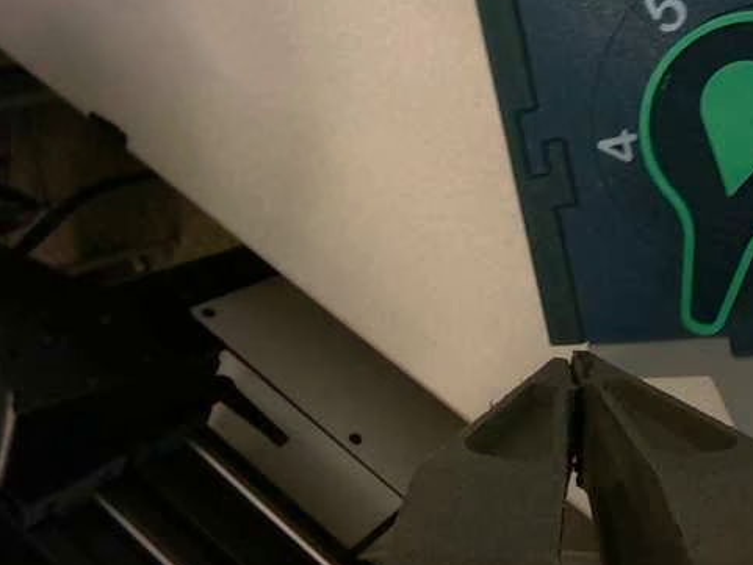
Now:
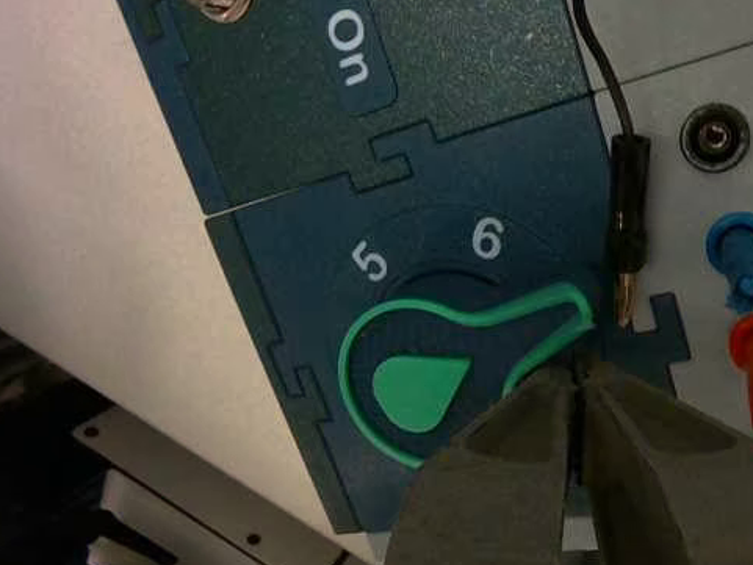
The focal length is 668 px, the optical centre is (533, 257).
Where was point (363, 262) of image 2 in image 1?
[658, 9]
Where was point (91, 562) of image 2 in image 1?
[211, 424]
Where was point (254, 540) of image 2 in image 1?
[356, 440]
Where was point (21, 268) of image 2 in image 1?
[188, 108]
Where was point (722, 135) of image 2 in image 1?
out of view
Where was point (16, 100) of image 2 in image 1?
out of view
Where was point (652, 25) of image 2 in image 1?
out of view
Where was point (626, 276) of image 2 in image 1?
out of view
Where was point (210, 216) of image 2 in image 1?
out of view
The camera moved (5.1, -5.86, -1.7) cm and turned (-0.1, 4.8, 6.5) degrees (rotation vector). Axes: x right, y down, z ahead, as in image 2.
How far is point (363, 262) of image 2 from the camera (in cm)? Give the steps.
Same point in image 1: (658, 9)
Lens distortion: small
Corrected for the turn = (658, 9) rotated by (0.1, -4.8, -6.5) degrees = (573, 1)
Disparity in y = 1 - 262 = -261 px
Pixels from centre = 1 - 257 = -256 px
Depth = (focal length * move down - pixels from centre * move ahead) / disparity = (668 * (-5.86) - (-256) * (-1.7)) / (-261) = (-3914.48 - 435.2) / (-261) = -4349.68 / (-261) = 16.7 cm
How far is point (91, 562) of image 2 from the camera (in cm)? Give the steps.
Same point in image 1: (211, 424)
Lens distortion: small
Corrected for the turn = (211, 424) rotated by (0.1, -4.8, -6.5) degrees = (162, 470)
Disparity in y = 470 - 562 = -92 px
Pixels from centre = 470 - 257 = 213 px
Depth = (focal length * move down - pixels from centre * move ahead) / disparity = (668 * (-5.86) - 213 * (-1.7)) / (-92) = (-3914.48 - (-362.1)) / (-92) = -3552.38 / (-92) = 38.6 cm
